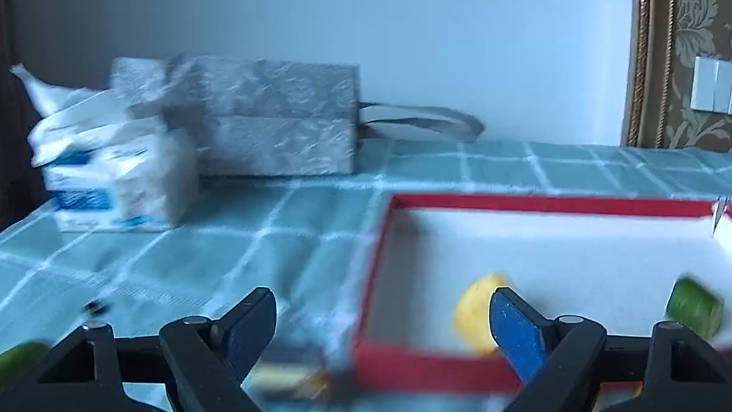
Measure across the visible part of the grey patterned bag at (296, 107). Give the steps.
Physical span ~ 11.8 cm
Edges: (295, 175), (297, 63)
Span in the image = sqrt((297 - 295)**2 + (175 - 63)**2) = 112 px
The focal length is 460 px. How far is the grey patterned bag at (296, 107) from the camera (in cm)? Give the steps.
Distance from the camera = focal length * physical span / span in the image = 460 * 11.8 / 112 = 48.5 cm
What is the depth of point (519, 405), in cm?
6.6
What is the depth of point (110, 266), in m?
0.320
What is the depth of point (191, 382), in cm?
7.1
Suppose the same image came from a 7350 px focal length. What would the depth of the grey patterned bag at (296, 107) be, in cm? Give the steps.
Distance from the camera = focal length * physical span / span in the image = 7350 * 11.8 / 112 = 774.4 cm
